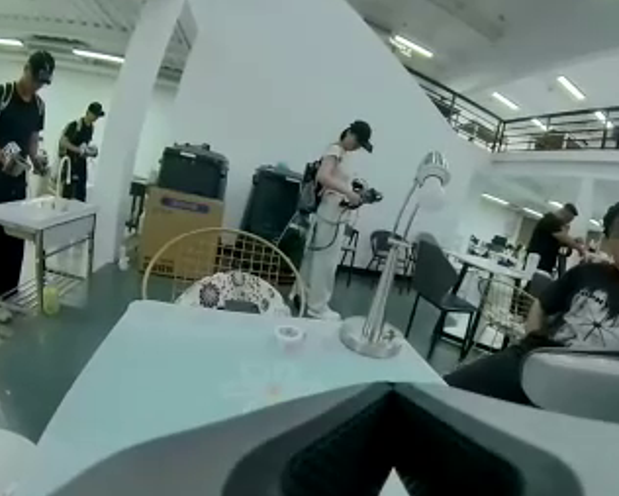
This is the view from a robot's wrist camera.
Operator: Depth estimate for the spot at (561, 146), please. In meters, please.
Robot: about 3.869 meters
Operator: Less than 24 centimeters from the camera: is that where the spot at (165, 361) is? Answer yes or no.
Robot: no
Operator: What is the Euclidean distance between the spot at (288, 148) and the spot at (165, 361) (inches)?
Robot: about 115.4 inches
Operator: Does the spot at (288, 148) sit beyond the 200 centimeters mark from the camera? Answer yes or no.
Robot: yes
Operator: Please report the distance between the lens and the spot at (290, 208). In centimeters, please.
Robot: about 267.3 centimeters
